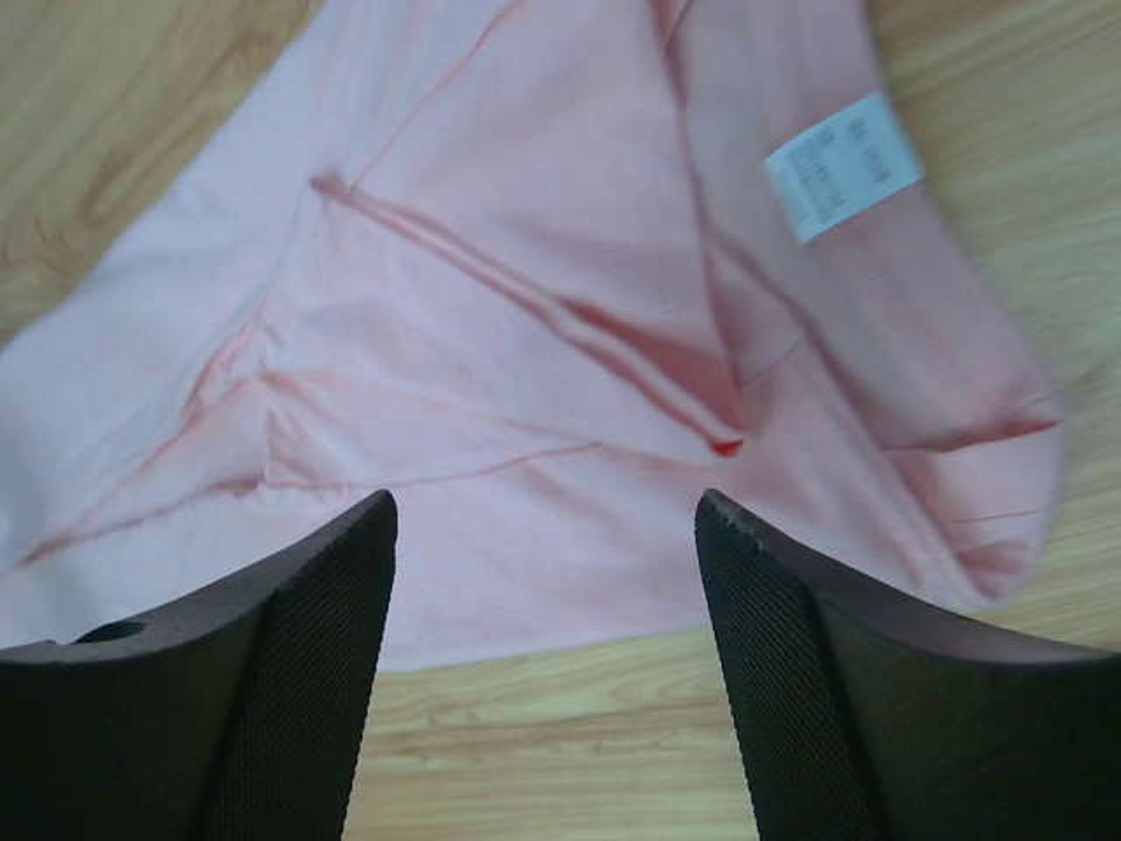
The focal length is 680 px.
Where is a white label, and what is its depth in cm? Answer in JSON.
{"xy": [841, 167], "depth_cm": 17.2}
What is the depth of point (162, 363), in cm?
32.7
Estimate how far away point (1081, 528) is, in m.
0.18
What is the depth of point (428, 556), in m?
0.29
